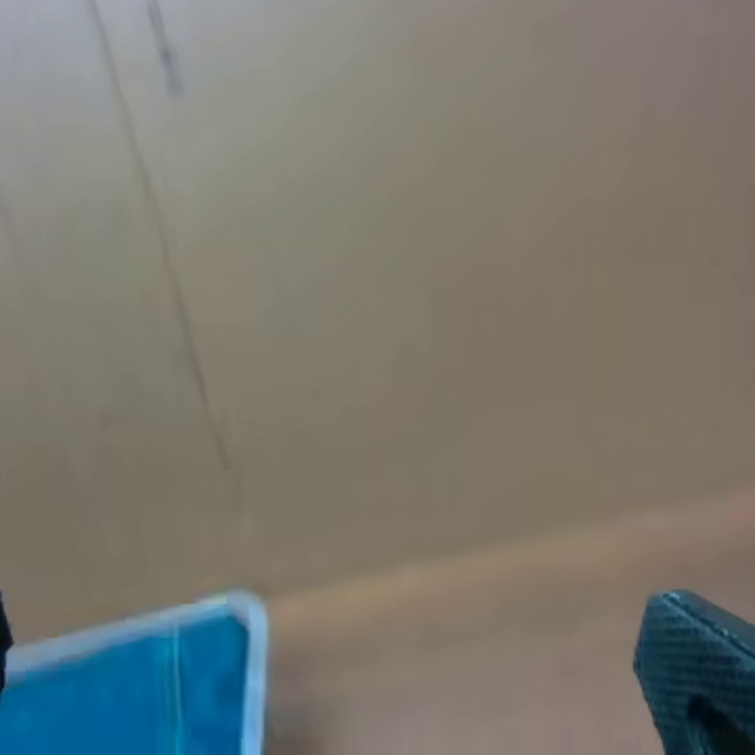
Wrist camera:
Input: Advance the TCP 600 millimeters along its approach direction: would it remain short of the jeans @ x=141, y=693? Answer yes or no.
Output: No
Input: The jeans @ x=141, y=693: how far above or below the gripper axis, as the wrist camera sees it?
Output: I'd say 292 millimeters down.
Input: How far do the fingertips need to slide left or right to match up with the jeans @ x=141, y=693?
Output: 116 millimeters left, roughly.
